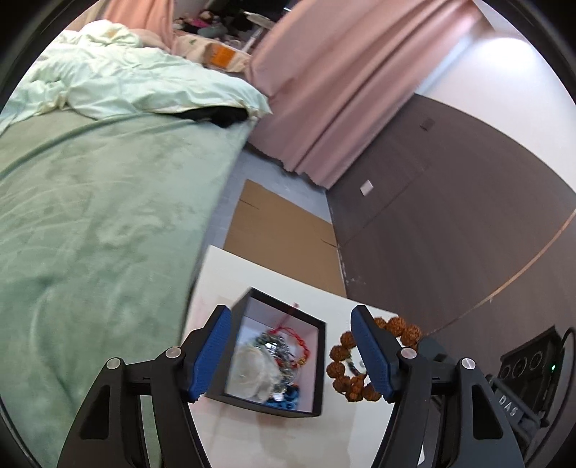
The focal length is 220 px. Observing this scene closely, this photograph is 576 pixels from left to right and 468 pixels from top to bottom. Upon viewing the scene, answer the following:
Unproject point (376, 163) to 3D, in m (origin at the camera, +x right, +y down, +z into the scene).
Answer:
(0.594, -0.591, 1.355)

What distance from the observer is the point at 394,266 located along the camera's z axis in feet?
3.11

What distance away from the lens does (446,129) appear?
2.832 feet

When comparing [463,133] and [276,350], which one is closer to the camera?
[276,350]

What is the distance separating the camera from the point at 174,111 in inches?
17.04

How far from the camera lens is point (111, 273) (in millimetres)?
188

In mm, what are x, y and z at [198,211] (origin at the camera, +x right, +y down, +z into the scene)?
(-147, -61, 331)

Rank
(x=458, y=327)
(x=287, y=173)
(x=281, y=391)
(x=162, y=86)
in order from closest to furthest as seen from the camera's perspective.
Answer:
1. (x=281, y=391)
2. (x=162, y=86)
3. (x=458, y=327)
4. (x=287, y=173)

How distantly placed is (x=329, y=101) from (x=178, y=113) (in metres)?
1.14

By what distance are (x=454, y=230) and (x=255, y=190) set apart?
1075 millimetres

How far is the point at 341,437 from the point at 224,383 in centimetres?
20.1

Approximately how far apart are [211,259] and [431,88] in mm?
1819

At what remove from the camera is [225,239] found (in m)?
0.93

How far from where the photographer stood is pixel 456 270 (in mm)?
662

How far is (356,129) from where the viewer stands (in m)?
1.36

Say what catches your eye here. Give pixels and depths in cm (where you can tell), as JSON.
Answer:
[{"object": "black open box", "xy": [320, 364], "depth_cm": 21.7}, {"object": "dark wall", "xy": [450, 202], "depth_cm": 77.3}, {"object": "green blanket", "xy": [90, 216]}, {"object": "white table", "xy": [259, 281], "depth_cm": 31.3}]

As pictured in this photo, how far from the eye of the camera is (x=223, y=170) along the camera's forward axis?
0.45 meters

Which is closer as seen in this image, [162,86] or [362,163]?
[162,86]
